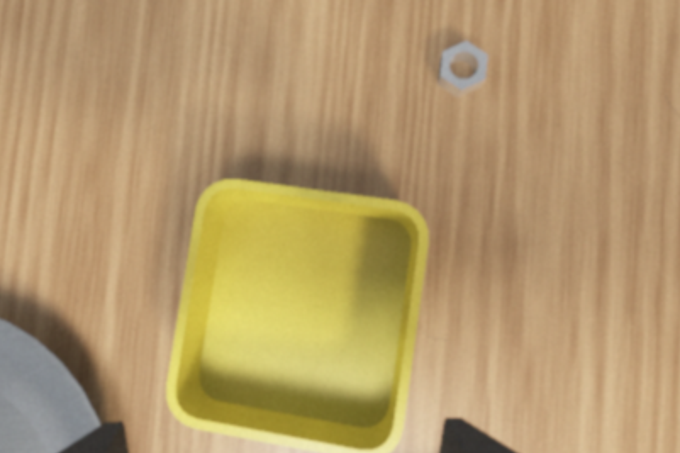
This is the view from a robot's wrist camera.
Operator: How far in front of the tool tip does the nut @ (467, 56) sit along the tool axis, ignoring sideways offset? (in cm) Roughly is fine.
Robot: The nut @ (467, 56): 15cm.
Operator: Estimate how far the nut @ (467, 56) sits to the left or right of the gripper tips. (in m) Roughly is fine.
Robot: Probably 0.08m right.
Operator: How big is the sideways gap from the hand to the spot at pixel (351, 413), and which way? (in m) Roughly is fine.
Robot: For the spot at pixel (351, 413): 0.03m right.
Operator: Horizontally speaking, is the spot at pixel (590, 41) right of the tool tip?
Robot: yes
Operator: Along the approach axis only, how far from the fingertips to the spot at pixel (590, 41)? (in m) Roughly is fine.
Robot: Something like 0.15m.
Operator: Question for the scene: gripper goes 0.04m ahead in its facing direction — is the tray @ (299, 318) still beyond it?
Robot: yes
